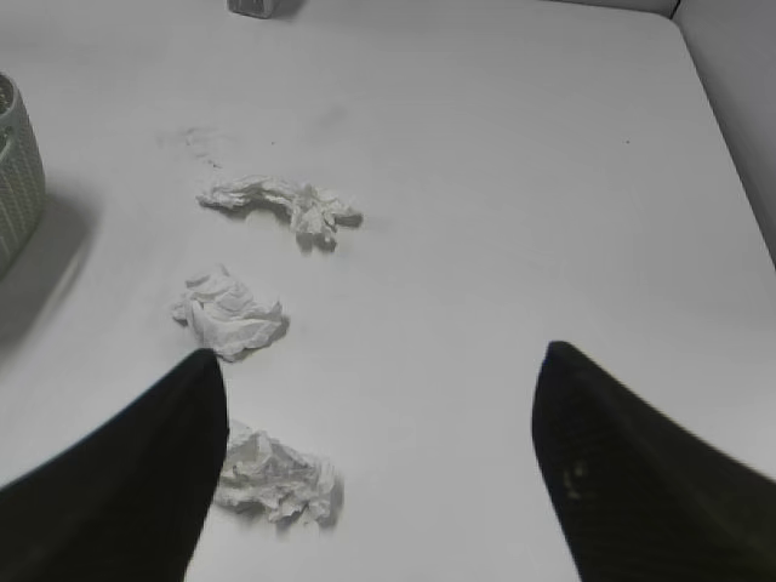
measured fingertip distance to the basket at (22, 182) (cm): 31
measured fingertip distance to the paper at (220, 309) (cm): 27
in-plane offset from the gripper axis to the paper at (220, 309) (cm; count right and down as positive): [-10, 10]
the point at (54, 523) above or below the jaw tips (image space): below
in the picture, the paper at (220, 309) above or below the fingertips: above
